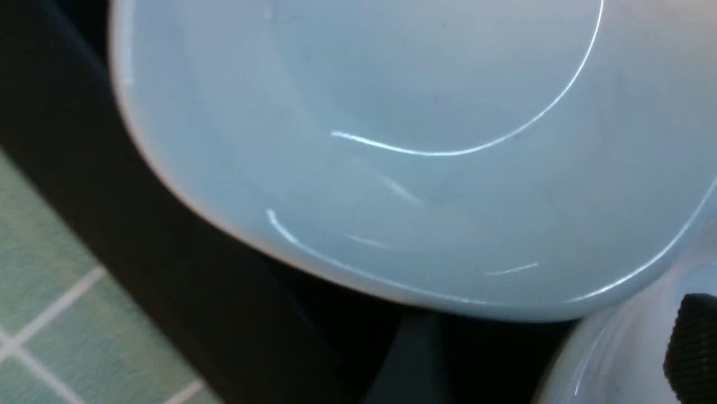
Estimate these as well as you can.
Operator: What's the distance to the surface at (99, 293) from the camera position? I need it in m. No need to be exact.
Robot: 0.12 m
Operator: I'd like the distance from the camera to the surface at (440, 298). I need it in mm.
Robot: 99 mm
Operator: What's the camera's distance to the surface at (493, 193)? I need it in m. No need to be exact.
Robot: 0.12 m
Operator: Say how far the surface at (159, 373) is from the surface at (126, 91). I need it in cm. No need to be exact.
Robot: 7 cm
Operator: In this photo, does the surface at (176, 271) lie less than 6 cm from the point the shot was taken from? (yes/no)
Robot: no
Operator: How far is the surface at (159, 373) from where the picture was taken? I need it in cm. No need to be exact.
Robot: 13 cm
